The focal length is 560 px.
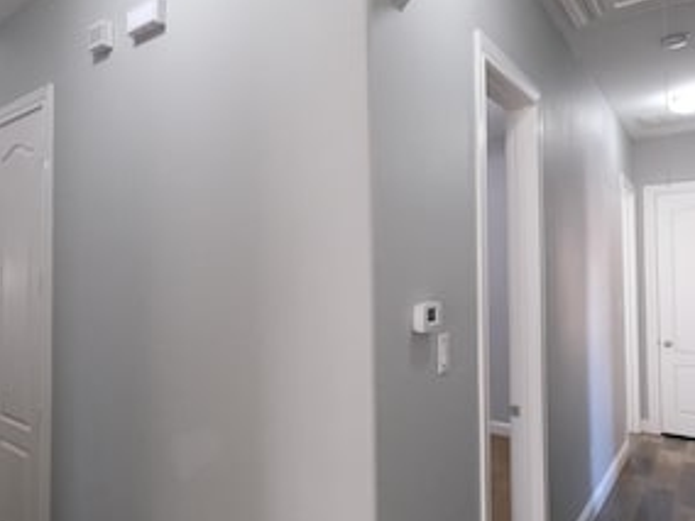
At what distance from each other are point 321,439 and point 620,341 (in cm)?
427

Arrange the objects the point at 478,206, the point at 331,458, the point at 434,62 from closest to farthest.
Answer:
the point at 331,458, the point at 434,62, the point at 478,206

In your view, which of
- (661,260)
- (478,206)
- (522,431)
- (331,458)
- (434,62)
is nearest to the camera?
(331,458)

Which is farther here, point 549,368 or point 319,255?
point 549,368

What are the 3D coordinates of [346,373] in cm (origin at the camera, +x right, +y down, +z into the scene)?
(-3, 28, 144)

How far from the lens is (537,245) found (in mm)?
2848

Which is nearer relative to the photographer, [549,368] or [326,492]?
[326,492]

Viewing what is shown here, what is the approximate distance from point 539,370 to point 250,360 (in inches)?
64.6

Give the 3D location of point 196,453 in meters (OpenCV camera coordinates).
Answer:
(-0.48, 0.60, 1.69)

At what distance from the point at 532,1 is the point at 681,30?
1198 millimetres

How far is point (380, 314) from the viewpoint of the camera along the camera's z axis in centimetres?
146

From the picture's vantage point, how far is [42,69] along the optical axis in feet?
7.36

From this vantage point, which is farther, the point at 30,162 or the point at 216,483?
the point at 30,162

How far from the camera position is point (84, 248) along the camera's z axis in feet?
6.67

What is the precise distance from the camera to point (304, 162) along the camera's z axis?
4.98 ft

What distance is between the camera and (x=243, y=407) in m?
1.60

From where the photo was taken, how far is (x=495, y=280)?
606 centimetres

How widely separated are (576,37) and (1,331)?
11.5 ft

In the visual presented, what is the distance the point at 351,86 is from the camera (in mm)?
1450

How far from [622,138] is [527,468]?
3.80 metres

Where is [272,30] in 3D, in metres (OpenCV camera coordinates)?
(-0.23, -0.65, 1.58)

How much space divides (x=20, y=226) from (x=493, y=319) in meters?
4.64

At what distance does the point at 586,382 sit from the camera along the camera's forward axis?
3.81 m
